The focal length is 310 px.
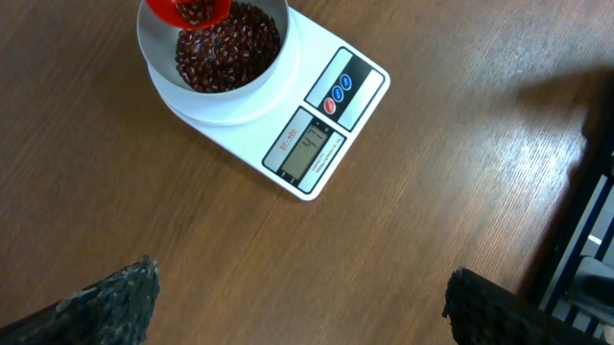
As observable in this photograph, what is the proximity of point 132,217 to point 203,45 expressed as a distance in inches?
7.17

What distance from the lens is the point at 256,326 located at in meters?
0.300

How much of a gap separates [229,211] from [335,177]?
11.1 centimetres

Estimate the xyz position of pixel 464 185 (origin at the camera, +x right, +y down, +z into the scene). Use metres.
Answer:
(0.160, 0.012, 0.315)

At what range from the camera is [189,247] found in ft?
1.010

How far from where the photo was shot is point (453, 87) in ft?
1.069

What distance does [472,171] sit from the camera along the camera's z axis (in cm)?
31.6

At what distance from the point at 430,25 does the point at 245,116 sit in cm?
22.3

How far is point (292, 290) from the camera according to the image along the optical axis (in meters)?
0.304

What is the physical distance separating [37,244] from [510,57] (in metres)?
0.526

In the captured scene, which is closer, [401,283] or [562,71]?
[401,283]

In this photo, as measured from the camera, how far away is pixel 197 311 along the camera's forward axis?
30.1 centimetres

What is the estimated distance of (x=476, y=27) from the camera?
333 mm

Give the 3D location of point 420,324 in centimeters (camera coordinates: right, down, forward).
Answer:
(11.0, 14.7, 30.0)

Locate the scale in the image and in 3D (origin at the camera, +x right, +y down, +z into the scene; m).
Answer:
(330, 121), at (0.022, -0.051, 0.303)

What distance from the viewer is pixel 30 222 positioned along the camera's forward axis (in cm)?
31.1

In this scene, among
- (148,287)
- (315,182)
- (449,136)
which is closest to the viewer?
(148,287)

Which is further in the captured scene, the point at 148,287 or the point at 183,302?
the point at 183,302
